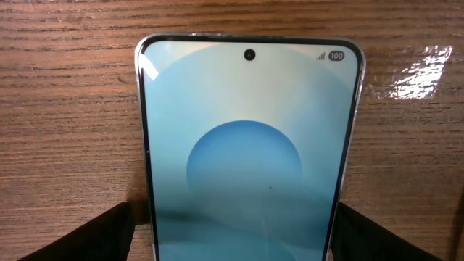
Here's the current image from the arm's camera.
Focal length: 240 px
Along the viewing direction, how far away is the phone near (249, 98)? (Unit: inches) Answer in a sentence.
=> It's about 3.0 in away.
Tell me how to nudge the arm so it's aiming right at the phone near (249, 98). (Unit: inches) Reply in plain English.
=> 0.2 in to the right and 1.9 in up in the gripper's frame.
